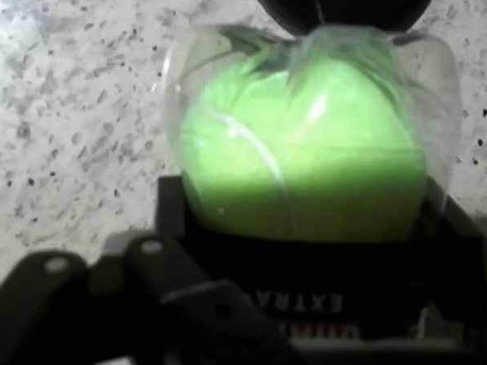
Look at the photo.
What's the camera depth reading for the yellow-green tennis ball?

about 15 cm

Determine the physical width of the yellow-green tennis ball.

about 6 cm

